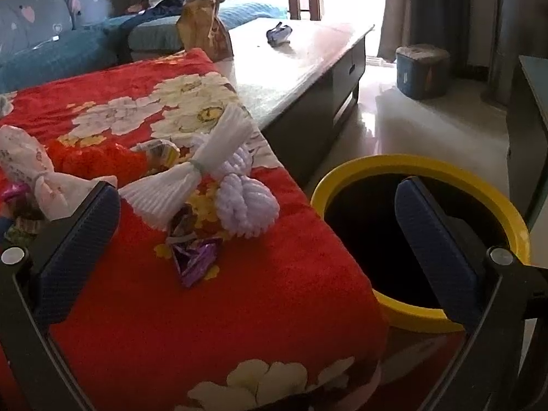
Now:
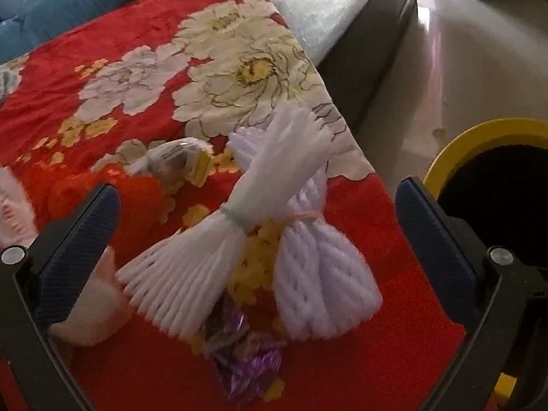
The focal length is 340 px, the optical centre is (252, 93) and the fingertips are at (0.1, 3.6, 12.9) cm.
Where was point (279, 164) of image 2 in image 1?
[222, 134]
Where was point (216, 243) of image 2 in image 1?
[183, 175]
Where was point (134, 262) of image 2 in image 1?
[129, 185]
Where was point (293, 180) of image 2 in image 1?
[229, 143]
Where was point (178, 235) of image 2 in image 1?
[157, 174]
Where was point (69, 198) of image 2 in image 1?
[79, 161]
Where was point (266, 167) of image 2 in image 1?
[215, 137]
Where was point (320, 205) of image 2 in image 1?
[247, 172]
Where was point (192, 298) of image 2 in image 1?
[166, 198]
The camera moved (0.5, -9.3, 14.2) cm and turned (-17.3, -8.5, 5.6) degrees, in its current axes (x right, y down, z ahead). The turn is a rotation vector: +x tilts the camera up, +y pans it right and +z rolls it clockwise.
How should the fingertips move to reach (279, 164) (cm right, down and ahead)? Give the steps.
In image 1: (222, 134)
Lens distortion: small
Corrected for the turn = (222, 134) rotated by (17.3, 8.5, -5.6) degrees = (272, 31)
Shift in y = 31 − 164 = -133 px
Pixels from centre = 31 − 93 = -62 px
Depth = (focal length × move down − pixels from centre × move ahead) / shift = (340 × (-9.3) − (-62) × 14.2) / (-133) = (-3162 − (-880.4)) / (-133) = -2281.6 / (-133) = 17.2 cm
Right of the camera = (x − centre x) × depth / focal length = (279 − 252) × 17.2 / 340 = 1.4 cm
Down from the camera = (y − centre y) × depth / focal length = (164 − 93) × 17.2 / 340 = 3.6 cm
From the fingertips = (right, down, depth) − fingertips = (1.4, 3.6, 17.2) − (0.1, 3.6, 12.9) = (1.3, 0.0, 4.3) cm
Is that point where the fingertips would close? no
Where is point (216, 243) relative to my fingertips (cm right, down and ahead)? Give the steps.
In image 1: (183, 175)
Lens distortion: large, but it mostly cancels out here
Corrected for the turn = (183, 175) rotated by (17.3, 8.5, -5.6) degrees = (239, 74)
Shift in y = 74 − 243 = -169 px
Pixels from centre = 74 − 93 = -19 px
Depth = (focal length × move down − pixels from centre × move ahead) / shift = (340 × (-9.3) − (-19) × 14.2) / (-169) = (-3162 − (-269.8)) / (-169) = -2892.2 / (-169) = 17.1 cm
Right of the camera ≈ -2.0 cm
Down from the camera ≈ 8.1 cm
From the fingertips = (right, down, depth) − fingertips = (-2.0, 8.1, 17.1) − (0.1, 3.6, 12.9) = (-2.1, 4.5, 4.2) cm
Is that point where the fingertips would close? no
